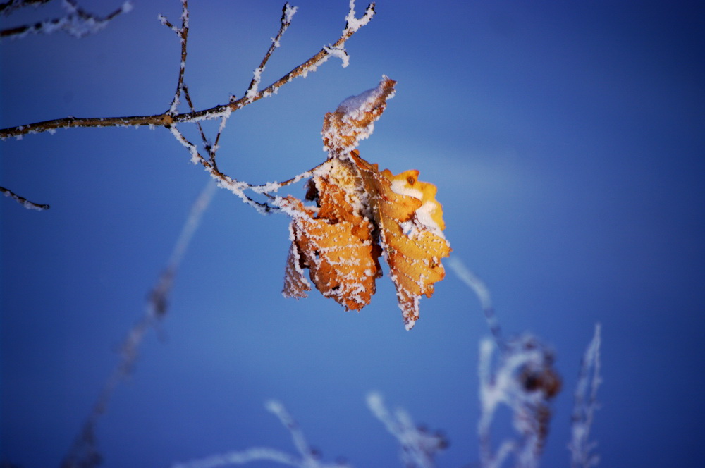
Query: How far back from the lens is the cluster of dried leaves at 363,220? I need it in m.
Result: 0.21 m
Query: In the actual world, the point at 407,277 is how far from the point at 371,208? I need it in m.
Result: 0.04 m
Query: Depth estimate for the point at 371,208, please. I need it in m.
Result: 0.21 m
Query: Depth reading at the point at 400,269? I need it in m.
Result: 0.21 m
Query: Tell me how far into the scene the point at 326,282 sits, measured from the camera. I need it in m.
Result: 0.21 m
Query: Give me the range from the camera to the point at 407,277. I need it in m.
Result: 0.21 m
